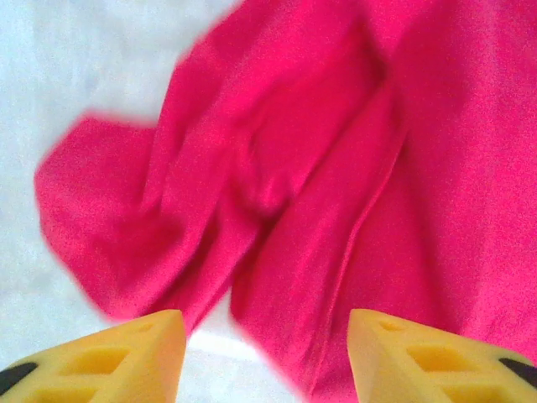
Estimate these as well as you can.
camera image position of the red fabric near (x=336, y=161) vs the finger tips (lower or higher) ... higher
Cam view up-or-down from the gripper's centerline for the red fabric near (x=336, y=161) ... up
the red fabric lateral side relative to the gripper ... right
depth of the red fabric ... 6.6 in
